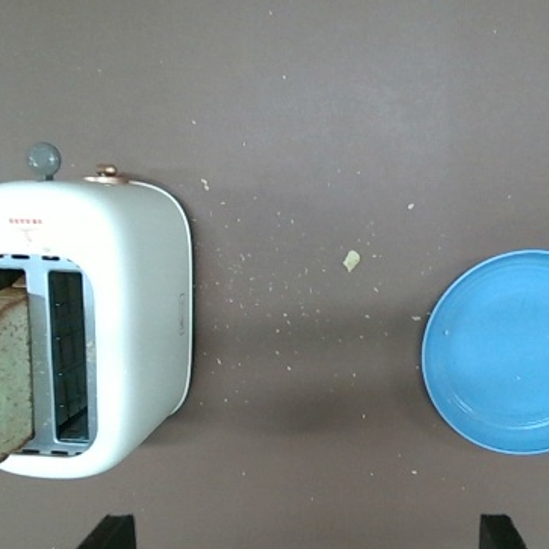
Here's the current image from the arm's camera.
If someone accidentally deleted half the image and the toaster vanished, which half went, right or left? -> left
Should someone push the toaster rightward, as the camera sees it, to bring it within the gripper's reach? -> yes
